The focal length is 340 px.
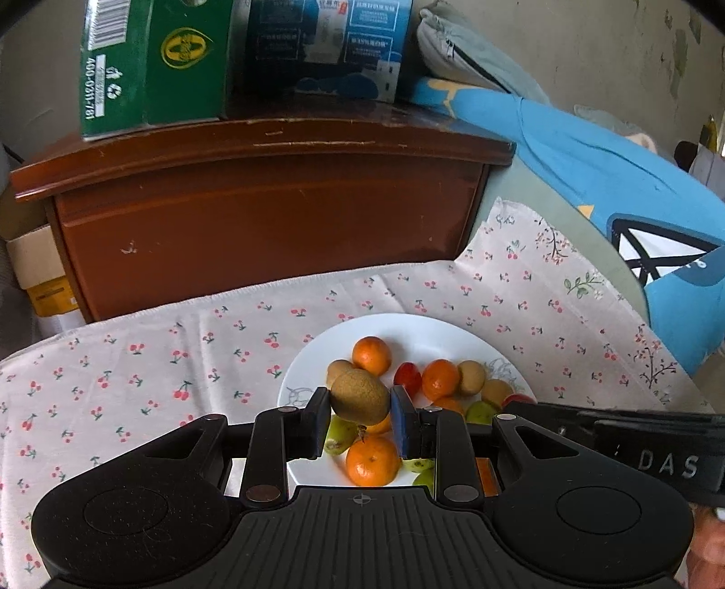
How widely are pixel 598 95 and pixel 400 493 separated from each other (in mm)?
1317

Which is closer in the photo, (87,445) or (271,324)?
(87,445)

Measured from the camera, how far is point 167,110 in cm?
17.2

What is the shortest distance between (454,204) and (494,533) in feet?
1.201

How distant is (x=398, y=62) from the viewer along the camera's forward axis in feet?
1.251

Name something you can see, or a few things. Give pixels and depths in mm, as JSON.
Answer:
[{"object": "cherry-print cloth", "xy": [136, 362], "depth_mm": 231}, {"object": "green box", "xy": [154, 63], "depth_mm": 144}, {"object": "blue box", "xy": [326, 45], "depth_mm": 364}, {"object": "brown kiwi", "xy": [360, 396], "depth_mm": 144}, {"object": "brown wooden cabinet", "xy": [272, 213], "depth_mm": 277}, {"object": "white plate", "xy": [421, 328], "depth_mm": 299}]

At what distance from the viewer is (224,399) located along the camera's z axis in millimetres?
227

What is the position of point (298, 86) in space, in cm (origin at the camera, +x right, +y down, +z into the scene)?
(-9.5, -32.9, 40.4)

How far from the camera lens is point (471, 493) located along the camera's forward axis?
61 mm

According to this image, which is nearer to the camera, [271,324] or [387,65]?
[271,324]

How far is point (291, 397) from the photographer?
0.223 m

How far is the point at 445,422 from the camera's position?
0.095 meters

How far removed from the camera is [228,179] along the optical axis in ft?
0.777

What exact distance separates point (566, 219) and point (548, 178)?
0.048 meters

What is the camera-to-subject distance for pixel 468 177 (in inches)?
13.71

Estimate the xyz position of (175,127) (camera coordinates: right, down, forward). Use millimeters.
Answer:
(-129, -128, 180)

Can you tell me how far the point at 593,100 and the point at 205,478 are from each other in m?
1.307

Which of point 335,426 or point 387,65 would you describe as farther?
point 387,65
